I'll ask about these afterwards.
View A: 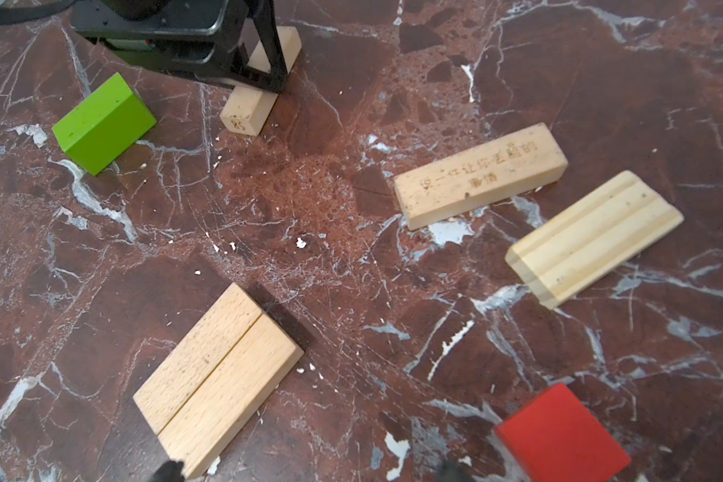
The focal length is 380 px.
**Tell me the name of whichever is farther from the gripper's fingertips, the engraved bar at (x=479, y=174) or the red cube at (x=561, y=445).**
engraved bar

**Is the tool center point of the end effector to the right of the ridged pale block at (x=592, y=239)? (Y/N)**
N

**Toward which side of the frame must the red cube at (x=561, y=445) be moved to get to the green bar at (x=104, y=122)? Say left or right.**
left

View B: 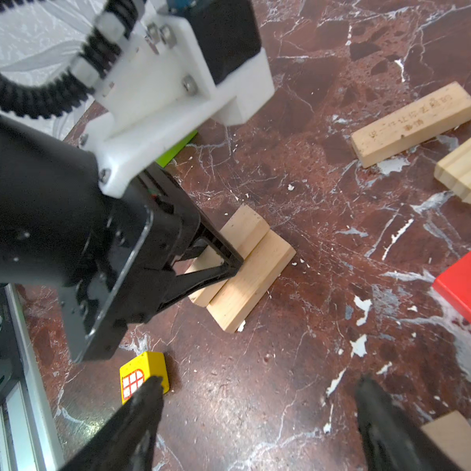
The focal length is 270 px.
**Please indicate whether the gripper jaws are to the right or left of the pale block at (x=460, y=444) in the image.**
left

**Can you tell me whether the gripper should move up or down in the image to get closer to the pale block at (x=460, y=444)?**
down

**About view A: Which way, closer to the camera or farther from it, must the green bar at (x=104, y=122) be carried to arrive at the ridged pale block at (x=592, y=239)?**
closer

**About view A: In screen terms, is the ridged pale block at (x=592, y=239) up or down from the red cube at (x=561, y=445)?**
up

